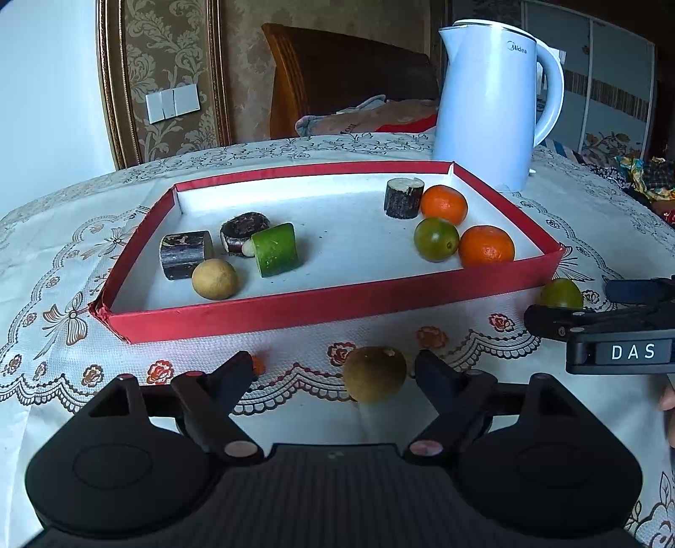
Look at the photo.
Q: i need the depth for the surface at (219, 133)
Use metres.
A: Maybe 0.910 m.
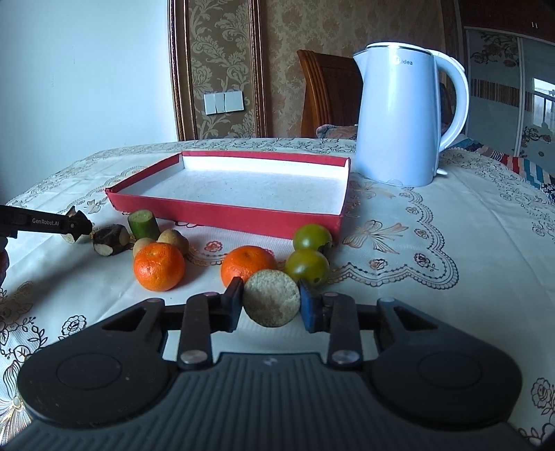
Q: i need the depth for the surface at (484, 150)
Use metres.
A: Maybe 1.455 m.
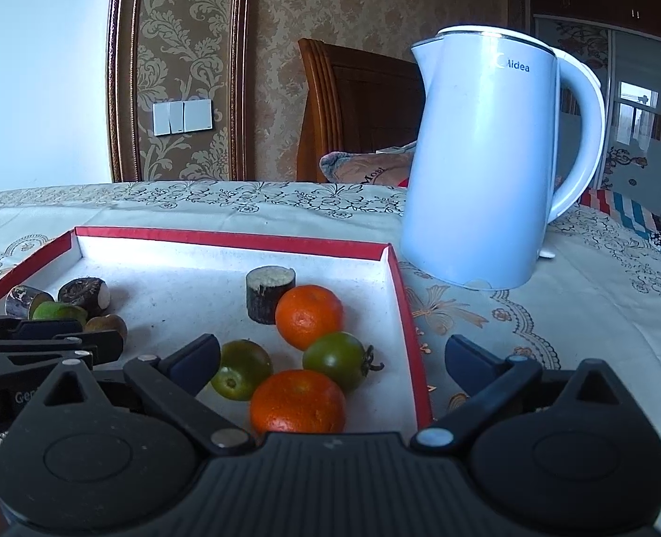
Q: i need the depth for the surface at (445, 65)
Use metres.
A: Maybe 0.253 m.
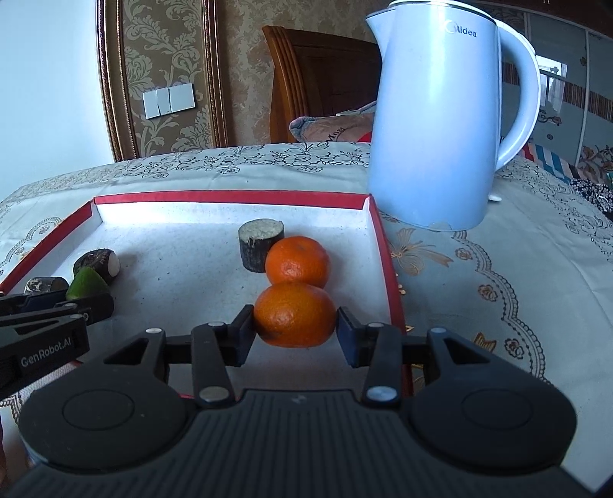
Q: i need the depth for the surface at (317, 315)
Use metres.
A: Maybe 0.123 m.
